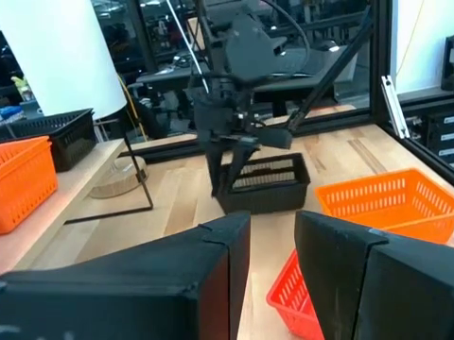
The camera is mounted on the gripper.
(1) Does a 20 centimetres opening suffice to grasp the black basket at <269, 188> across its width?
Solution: yes
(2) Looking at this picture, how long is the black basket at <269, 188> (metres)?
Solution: 0.129
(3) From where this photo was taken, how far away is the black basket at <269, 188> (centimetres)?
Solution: 47.9
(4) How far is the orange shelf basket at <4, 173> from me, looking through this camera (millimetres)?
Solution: 287
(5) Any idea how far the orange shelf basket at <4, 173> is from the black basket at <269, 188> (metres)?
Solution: 0.329
